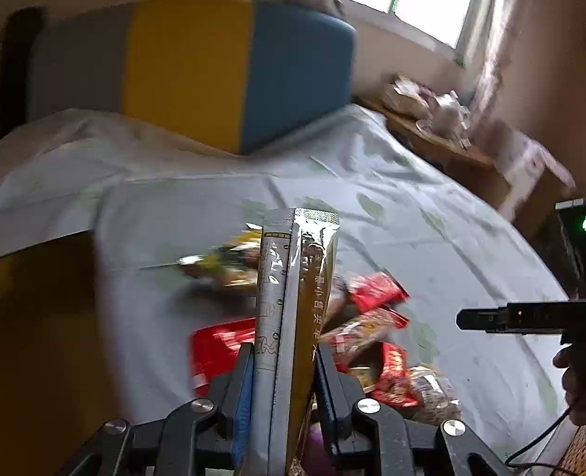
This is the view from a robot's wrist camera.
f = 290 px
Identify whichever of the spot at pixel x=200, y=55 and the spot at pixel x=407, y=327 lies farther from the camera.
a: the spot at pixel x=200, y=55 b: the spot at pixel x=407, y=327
a
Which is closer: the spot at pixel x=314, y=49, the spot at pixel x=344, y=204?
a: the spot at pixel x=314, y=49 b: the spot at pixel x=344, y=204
b
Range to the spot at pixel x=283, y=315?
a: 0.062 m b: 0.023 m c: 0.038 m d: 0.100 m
d
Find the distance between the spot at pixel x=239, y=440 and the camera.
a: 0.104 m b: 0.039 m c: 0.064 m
c
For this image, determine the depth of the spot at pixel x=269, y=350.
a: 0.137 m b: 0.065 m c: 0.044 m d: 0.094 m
d
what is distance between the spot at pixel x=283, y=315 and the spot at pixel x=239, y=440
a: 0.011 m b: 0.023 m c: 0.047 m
c
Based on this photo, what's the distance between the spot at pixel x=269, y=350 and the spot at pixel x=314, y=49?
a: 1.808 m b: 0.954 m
b
